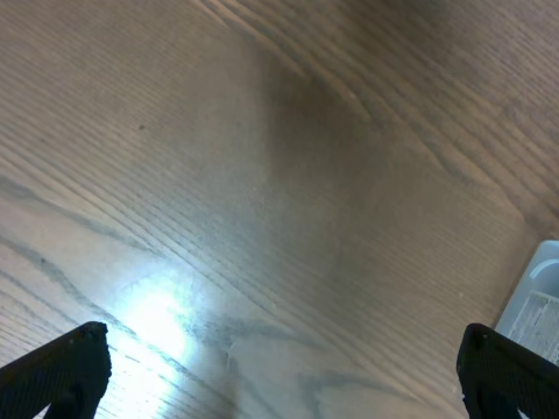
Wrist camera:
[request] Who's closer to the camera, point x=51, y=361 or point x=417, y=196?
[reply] point x=51, y=361
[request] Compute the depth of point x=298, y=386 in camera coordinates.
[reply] 0.319m
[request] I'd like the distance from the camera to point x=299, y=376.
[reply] 0.318m
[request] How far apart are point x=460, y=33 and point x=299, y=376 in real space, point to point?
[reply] 0.317m
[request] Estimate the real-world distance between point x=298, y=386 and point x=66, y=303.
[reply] 0.201m
